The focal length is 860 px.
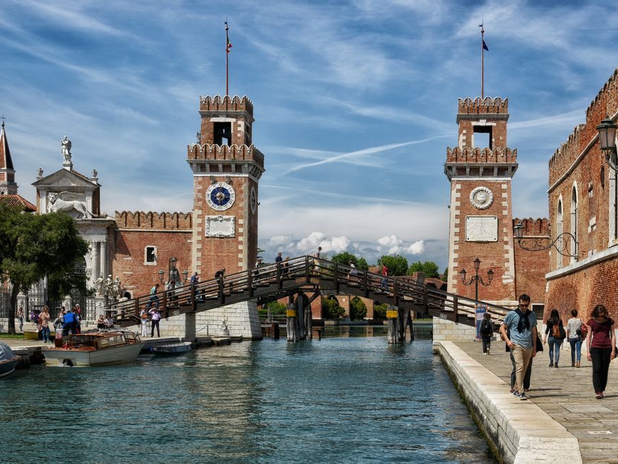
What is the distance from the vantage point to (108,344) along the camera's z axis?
28009mm

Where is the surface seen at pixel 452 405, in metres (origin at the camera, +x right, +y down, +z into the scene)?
(3.06, 3.69, 18.39)

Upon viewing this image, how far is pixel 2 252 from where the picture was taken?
37760 millimetres

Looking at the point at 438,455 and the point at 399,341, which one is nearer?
the point at 438,455

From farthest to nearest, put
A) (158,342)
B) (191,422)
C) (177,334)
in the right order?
1. (177,334)
2. (158,342)
3. (191,422)

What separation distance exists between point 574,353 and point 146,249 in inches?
1378

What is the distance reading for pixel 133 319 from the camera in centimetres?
3849

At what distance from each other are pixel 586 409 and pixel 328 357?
22.3 metres

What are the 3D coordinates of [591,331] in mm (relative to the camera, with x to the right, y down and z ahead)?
(4537, 1597, 13906)

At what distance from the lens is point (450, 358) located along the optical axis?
80.5 feet

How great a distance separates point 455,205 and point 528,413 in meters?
36.8

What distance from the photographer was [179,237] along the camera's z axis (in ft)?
168

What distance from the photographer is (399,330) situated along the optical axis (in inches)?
1838

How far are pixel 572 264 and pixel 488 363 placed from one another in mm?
8703

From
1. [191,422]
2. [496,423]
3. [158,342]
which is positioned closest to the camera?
[496,423]

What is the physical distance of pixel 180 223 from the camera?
51.3 metres

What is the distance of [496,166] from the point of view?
47.5 meters

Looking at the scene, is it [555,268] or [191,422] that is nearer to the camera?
[191,422]

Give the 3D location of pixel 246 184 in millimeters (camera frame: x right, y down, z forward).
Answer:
(-3527, -2713, 48895)

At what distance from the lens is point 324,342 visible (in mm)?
48485

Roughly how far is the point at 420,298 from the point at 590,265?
10575 millimetres

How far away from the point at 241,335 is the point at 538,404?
1394 inches

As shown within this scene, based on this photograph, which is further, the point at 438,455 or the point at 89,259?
the point at 89,259
